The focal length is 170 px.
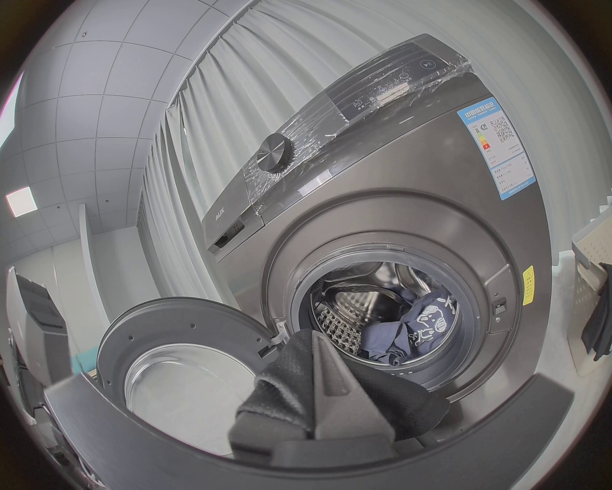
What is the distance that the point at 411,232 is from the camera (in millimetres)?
186

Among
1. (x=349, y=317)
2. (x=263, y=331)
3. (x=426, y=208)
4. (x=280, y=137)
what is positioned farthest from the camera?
(x=349, y=317)

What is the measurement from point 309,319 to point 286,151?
333 mm

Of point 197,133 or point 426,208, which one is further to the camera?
point 197,133

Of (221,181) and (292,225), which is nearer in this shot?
(292,225)

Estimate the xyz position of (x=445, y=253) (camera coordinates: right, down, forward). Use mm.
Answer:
(171, 11, 169)

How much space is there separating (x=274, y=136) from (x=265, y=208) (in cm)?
11.4

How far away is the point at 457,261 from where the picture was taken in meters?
0.16

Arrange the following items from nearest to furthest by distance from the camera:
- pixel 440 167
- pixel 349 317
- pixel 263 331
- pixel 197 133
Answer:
pixel 440 167 < pixel 263 331 < pixel 349 317 < pixel 197 133

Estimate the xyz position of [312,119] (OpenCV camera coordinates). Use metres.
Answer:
(0.007, -0.173, 0.196)

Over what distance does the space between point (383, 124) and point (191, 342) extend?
452 mm

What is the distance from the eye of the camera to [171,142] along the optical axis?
49.54 inches

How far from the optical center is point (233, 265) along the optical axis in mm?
360

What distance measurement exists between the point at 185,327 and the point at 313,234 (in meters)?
0.29

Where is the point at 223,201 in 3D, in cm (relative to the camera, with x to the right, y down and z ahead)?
(-17.9, -9.1, 32.5)

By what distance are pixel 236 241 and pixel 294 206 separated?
0.16m

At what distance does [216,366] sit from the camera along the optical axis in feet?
0.80

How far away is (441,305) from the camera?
33.8 centimetres

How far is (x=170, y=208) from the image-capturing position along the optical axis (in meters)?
1.37

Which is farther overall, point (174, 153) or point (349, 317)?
point (174, 153)

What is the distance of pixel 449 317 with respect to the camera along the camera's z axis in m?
0.32

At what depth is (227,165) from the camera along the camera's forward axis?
1.03 meters

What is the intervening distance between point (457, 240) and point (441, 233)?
0.02 meters
